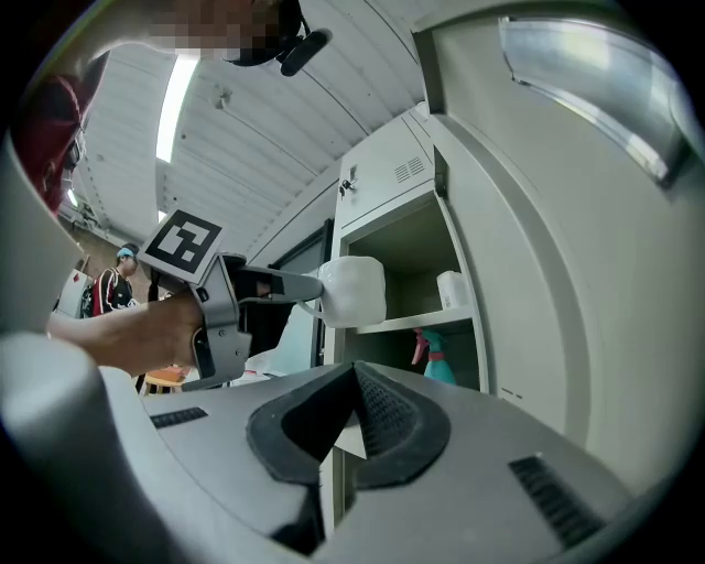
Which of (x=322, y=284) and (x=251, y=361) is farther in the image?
(x=251, y=361)

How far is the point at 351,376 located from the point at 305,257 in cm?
243.0

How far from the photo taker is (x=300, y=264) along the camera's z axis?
2.440m

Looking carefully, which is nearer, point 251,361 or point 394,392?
point 394,392

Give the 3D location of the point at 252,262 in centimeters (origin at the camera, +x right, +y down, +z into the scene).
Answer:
(-201.9, -35.3, 302.8)

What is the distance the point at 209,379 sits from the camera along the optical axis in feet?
0.342

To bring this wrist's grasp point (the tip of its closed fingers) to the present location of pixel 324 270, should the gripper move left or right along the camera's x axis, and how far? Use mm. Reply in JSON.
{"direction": "left", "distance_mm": 35}

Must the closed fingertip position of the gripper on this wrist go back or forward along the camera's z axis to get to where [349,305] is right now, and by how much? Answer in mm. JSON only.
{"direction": "forward", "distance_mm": 107}

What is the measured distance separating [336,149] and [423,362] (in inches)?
77.98

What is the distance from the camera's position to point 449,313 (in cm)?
25.1

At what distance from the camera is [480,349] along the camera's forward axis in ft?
0.524

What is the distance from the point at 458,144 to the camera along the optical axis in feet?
0.390

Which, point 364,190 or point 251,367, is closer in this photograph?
point 364,190

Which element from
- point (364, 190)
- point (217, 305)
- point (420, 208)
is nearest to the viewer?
point (217, 305)

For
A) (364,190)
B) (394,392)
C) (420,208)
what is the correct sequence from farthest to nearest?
(364,190) → (420,208) → (394,392)

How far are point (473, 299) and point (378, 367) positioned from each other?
16.3cm

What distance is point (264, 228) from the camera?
8.306ft

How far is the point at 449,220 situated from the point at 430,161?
183 mm

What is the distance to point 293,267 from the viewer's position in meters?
2.582

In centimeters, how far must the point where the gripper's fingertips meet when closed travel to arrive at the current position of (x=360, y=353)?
28.9

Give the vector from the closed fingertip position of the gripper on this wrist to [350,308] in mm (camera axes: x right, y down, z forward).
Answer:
(3, -16, 107)

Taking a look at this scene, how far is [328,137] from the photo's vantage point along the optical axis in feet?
4.477

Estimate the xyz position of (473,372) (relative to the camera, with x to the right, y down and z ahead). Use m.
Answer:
(0.398, 0.309, 0.445)

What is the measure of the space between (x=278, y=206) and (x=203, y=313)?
8.179 ft

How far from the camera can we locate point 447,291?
0.974 ft

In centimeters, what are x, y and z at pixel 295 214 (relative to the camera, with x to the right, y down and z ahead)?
(-75.5, -86.0, 201.9)

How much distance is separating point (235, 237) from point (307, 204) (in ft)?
5.964
